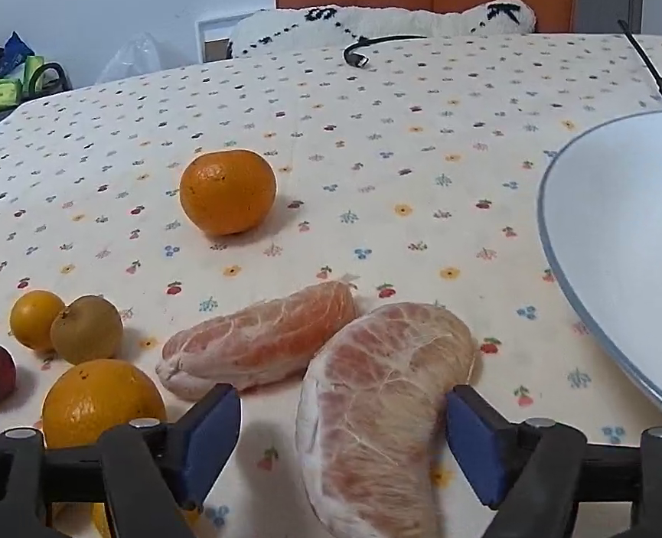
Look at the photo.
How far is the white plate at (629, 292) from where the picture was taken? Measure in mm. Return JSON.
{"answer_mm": 185}
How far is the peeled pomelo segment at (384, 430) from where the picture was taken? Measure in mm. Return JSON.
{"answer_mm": 135}
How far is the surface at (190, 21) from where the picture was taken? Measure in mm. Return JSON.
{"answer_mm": 1616}
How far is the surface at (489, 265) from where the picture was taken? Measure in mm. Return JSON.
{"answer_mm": 220}
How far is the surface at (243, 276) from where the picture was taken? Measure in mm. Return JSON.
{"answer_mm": 235}
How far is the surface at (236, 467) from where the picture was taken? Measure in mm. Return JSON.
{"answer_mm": 162}
